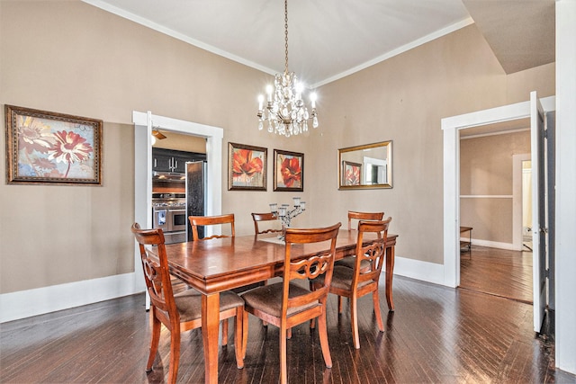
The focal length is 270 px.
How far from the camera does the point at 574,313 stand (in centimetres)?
188

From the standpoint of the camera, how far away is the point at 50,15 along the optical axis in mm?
2818

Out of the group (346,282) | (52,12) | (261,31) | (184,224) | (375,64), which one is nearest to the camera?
(346,282)

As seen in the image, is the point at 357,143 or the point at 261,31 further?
the point at 357,143

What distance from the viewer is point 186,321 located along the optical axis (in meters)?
1.65

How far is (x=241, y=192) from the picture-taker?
14.6 feet

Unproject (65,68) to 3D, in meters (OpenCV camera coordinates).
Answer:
(-2.39, -1.32, 2.90)

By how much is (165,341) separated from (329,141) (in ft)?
13.4

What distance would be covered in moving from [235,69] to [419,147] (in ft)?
10.2

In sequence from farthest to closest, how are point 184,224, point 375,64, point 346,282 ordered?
point 184,224 > point 375,64 > point 346,282

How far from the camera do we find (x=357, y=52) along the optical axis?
13.8ft

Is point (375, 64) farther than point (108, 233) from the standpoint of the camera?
Yes

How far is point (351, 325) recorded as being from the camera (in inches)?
90.9

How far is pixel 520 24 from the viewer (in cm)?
229

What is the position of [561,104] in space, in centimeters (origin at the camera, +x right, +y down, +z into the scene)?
(197, -63, 195)

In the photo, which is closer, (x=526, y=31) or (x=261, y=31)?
(x=526, y=31)

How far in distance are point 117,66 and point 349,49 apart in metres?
3.17

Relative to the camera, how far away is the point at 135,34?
3377 mm

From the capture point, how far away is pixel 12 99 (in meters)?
2.62

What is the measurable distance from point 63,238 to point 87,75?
182cm

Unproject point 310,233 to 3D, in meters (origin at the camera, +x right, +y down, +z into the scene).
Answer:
(0.14, 0.25, 1.65)

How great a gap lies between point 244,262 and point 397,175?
318cm

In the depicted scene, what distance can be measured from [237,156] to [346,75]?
2.47 meters
